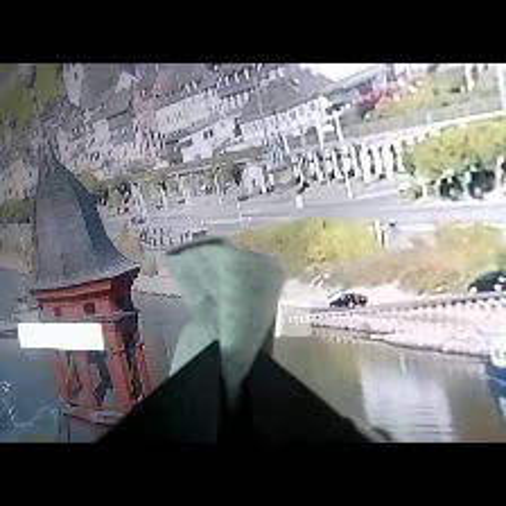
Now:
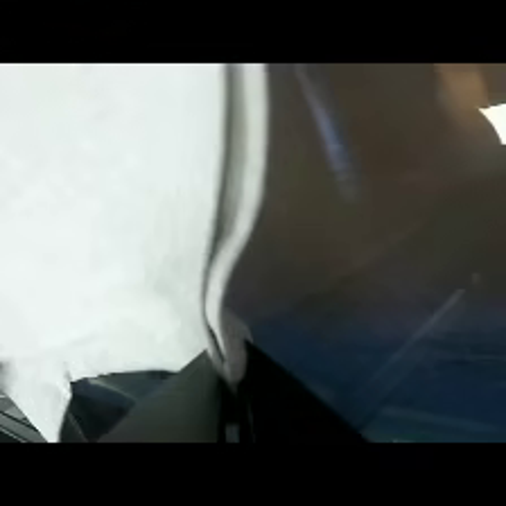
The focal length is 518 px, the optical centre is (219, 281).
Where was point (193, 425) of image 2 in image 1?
on the gripper
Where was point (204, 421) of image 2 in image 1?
on the gripper
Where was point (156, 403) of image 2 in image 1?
on the gripper
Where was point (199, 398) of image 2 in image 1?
on the gripper
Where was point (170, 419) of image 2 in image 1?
on the gripper
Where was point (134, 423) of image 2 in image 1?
on the gripper
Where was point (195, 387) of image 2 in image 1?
on the gripper
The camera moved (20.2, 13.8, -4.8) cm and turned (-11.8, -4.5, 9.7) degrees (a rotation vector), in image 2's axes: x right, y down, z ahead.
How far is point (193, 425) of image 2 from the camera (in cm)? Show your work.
Match in image 1: it moves with the camera, so can't triangulate
Depth ≈ 12.8 cm
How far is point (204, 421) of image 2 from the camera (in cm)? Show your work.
Match in image 1: it moves with the camera, so can't triangulate
Depth ≈ 13.6 cm
